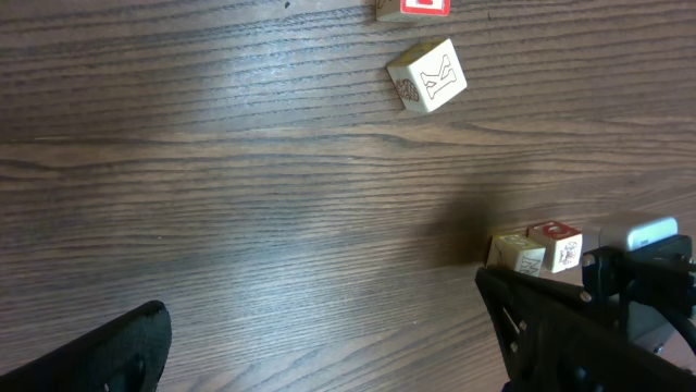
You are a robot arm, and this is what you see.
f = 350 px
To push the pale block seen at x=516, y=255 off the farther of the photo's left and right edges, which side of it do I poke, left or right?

right

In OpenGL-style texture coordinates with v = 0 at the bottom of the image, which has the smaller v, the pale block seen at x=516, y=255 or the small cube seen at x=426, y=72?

the pale block

